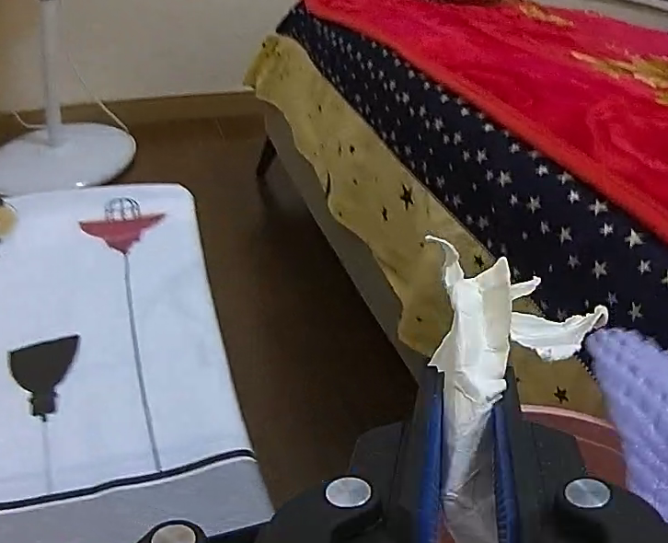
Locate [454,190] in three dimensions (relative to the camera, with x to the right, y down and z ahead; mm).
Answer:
(106, -72, 490)

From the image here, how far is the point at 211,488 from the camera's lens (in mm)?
281

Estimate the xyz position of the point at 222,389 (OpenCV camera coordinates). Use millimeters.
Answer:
(-69, 70, 335)

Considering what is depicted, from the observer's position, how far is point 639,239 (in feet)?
1.04

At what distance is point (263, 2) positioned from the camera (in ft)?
4.62

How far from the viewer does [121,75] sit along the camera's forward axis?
137.6cm

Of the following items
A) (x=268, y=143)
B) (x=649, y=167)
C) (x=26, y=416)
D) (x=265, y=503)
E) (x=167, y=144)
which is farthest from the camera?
(x=167, y=144)

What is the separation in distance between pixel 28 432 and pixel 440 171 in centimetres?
40.4

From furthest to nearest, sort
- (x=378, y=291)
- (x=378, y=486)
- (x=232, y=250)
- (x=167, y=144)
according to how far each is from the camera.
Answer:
(x=167, y=144) → (x=232, y=250) → (x=378, y=291) → (x=378, y=486)

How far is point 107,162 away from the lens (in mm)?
1205

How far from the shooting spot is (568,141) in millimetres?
400

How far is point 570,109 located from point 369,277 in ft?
1.11

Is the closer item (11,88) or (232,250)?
(232,250)

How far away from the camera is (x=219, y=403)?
0.33 metres

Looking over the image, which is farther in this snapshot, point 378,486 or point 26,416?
point 26,416

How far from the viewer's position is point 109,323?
374 mm

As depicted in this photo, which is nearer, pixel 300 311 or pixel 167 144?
pixel 300 311

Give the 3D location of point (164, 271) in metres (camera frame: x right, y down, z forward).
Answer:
(-0.131, 0.001, 0.423)

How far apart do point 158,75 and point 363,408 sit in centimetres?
107.1

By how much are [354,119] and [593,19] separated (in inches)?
26.52

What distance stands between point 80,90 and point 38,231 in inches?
43.06

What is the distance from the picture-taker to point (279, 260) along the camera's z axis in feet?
3.56

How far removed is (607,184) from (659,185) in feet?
0.13
